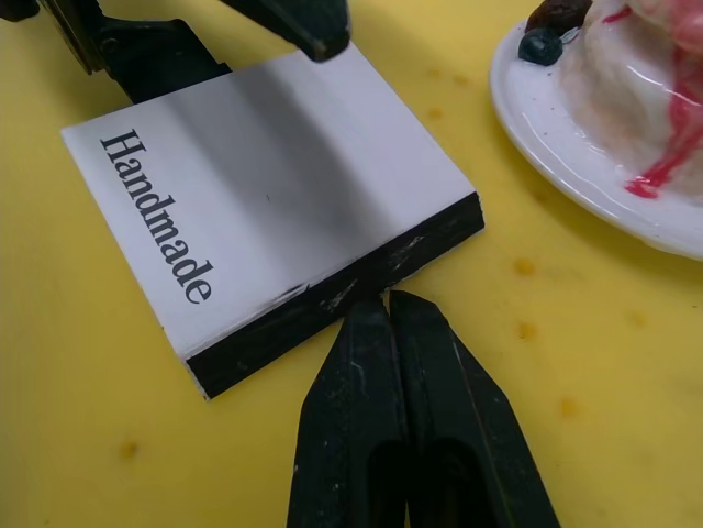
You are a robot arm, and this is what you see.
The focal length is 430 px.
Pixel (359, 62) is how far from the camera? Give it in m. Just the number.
0.128
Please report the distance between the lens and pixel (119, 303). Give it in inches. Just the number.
3.9
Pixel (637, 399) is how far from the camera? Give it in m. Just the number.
0.094
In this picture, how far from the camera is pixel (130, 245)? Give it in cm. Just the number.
9.5
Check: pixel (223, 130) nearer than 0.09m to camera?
Nope.
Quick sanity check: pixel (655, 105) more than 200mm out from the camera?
Nope.
